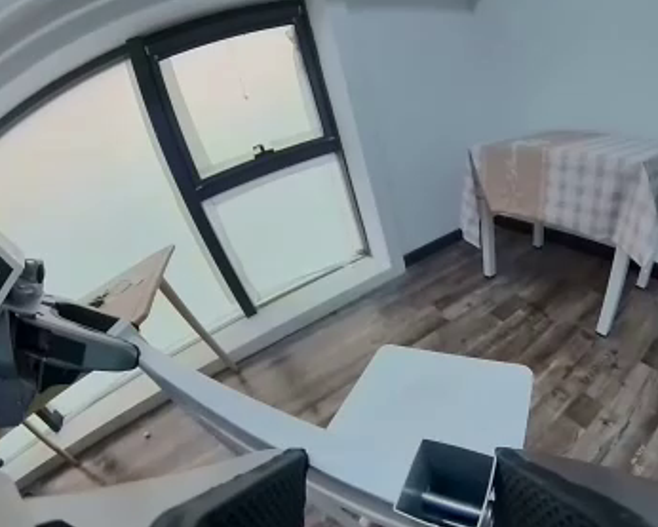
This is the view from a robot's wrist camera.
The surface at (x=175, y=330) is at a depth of 6.1ft.
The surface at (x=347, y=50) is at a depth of 4.5ft.
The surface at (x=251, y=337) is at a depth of 5.5ft.
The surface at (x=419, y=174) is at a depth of 5.7ft.
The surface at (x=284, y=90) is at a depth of 5.5ft.
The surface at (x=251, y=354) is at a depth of 5.5ft.
